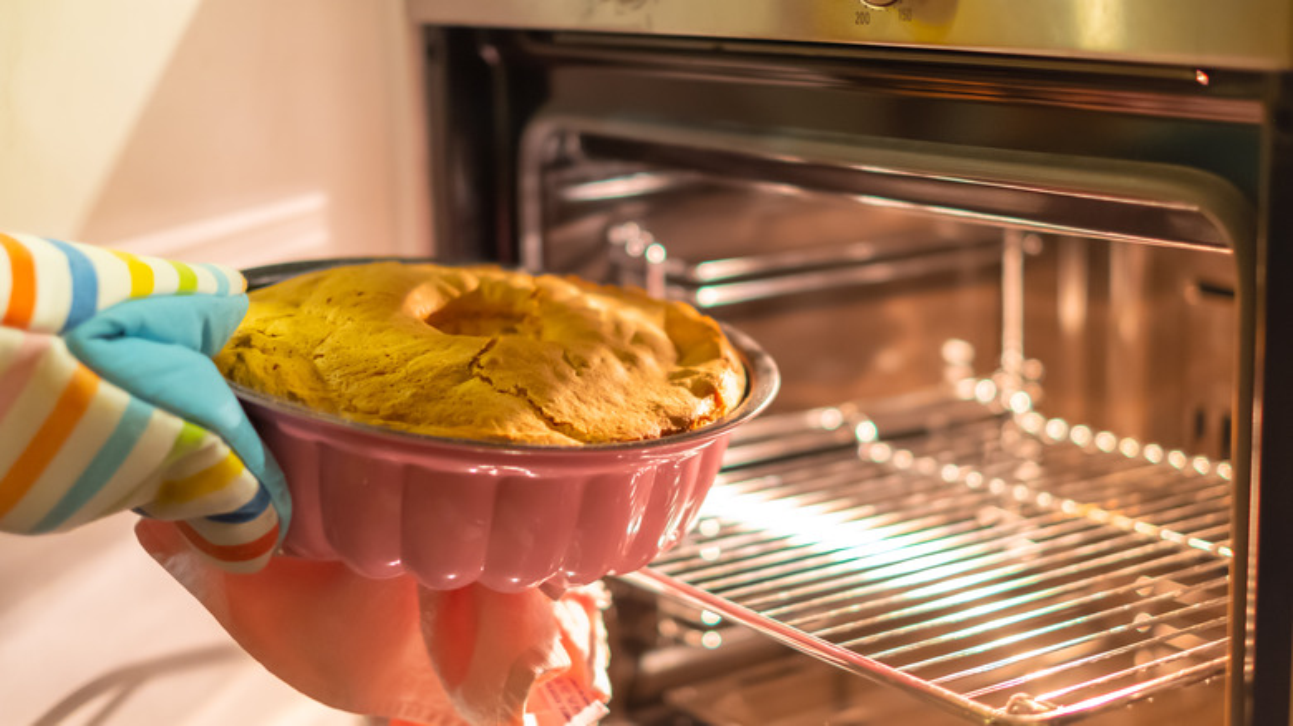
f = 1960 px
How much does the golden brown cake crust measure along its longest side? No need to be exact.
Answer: around 24 centimeters
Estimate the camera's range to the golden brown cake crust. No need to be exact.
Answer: The golden brown cake crust sits about 91 centimeters away.
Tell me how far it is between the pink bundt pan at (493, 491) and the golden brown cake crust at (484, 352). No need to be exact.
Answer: ~7 centimeters
